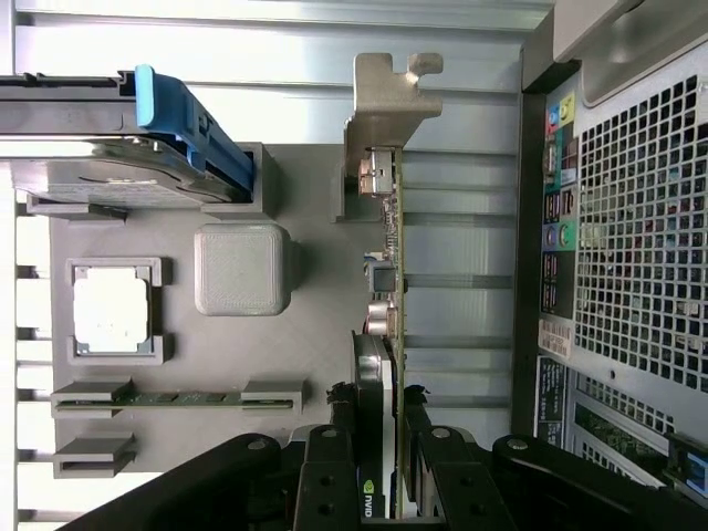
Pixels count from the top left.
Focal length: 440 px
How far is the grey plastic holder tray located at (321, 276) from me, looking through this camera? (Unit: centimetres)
Approximately 27.6 centimetres.

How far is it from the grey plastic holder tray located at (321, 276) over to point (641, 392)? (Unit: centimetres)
Somewhere around 17.6 centimetres.

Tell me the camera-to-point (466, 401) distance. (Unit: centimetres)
Roughly 28.5 centimetres from the viewpoint.

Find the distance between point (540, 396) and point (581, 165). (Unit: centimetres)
I'd say 14.0 centimetres.

